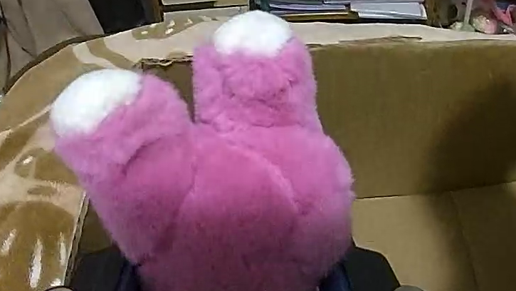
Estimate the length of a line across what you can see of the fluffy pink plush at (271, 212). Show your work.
Real size ≈ 5.1 cm
Edges: (129, 259), (353, 186)
Apparent size = sqrt((353 - 129)^2 + (259 - 186)^2) = 236 px
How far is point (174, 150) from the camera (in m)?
0.084
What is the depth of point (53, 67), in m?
0.450
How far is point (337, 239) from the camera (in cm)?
8.9
